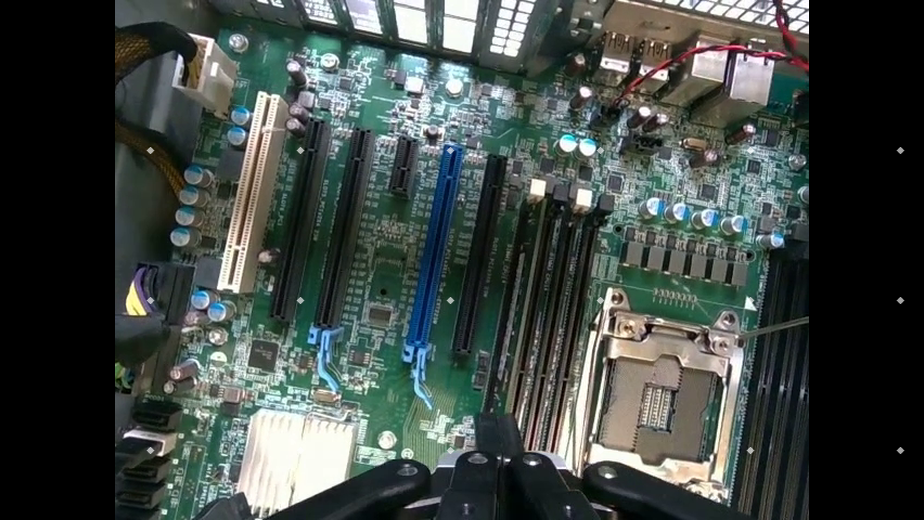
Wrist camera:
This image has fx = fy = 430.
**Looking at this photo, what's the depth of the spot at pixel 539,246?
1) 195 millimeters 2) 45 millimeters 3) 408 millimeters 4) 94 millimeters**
1

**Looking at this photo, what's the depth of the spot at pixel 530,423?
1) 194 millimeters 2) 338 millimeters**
1

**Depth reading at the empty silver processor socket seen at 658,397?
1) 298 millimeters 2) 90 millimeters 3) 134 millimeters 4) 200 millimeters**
4

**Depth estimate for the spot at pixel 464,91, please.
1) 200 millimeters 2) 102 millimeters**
1

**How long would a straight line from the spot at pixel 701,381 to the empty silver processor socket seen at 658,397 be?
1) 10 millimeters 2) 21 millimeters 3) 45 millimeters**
2

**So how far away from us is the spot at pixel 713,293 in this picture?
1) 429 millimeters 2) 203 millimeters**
2

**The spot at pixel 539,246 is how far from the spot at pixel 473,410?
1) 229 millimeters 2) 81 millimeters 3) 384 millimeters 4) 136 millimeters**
2

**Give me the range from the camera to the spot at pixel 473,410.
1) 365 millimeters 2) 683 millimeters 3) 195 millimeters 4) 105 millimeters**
3

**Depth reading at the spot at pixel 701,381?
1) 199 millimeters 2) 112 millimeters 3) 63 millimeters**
1

